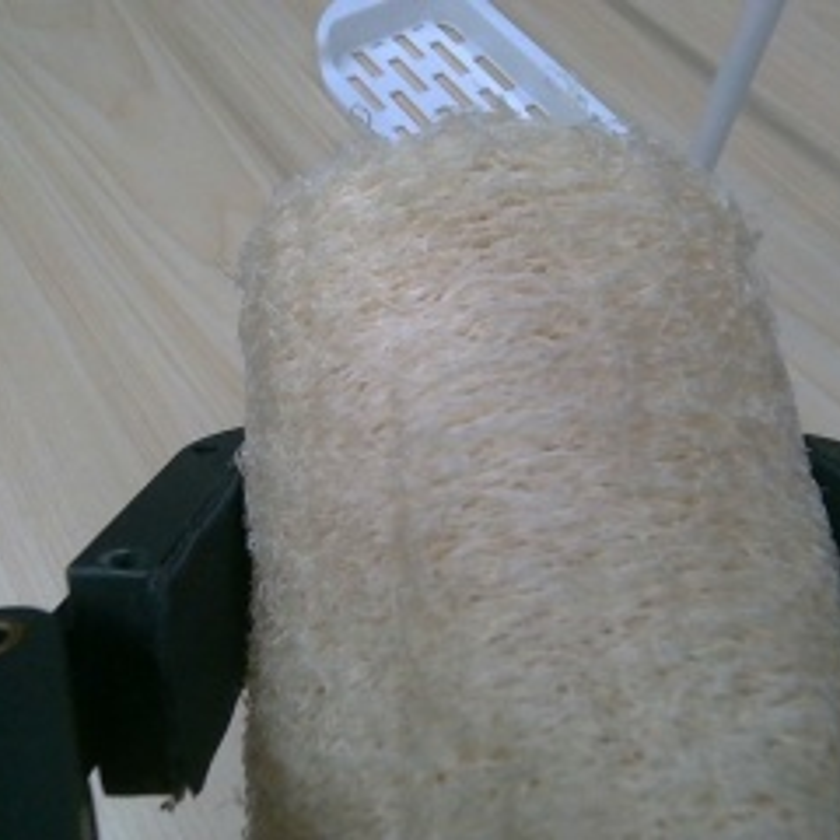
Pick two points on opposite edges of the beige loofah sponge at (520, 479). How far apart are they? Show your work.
True size ≈ 5.7 cm
Opposite edges: (245, 484), (808, 475)
Size in the image = √((808 − 245)² + (484 − 475)²) = 563 px
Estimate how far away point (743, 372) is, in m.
0.074
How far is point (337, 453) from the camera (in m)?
0.071
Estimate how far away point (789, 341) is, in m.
0.228
